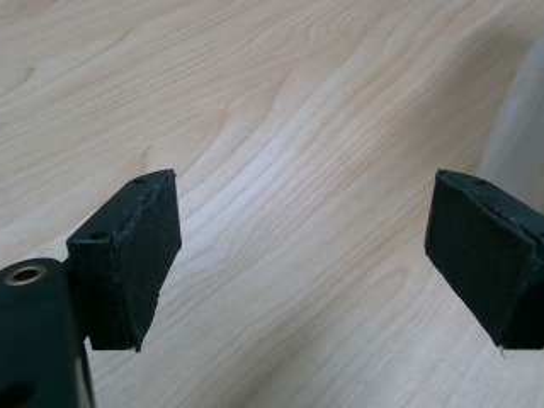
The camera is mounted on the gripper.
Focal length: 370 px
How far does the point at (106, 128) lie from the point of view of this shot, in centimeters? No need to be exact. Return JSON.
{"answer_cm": 20}
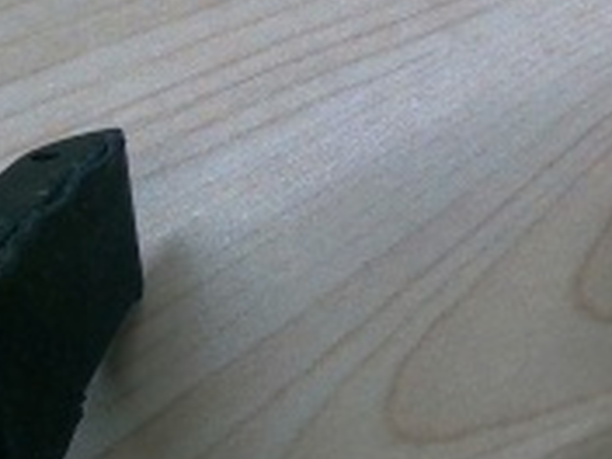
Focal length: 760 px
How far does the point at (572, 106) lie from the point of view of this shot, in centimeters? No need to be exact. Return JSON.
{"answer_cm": 11}
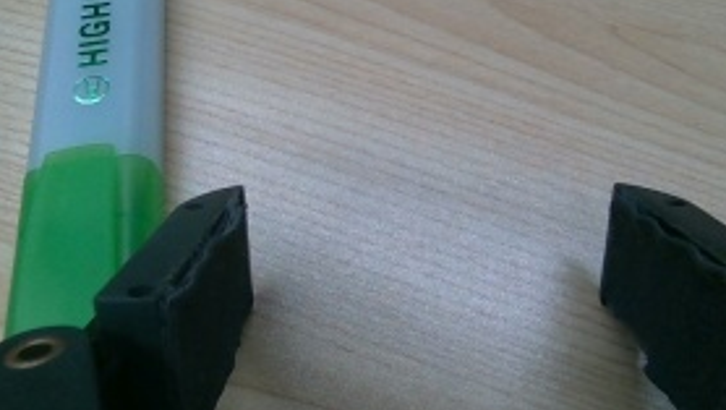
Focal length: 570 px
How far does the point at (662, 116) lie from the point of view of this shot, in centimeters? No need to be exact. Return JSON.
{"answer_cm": 13}
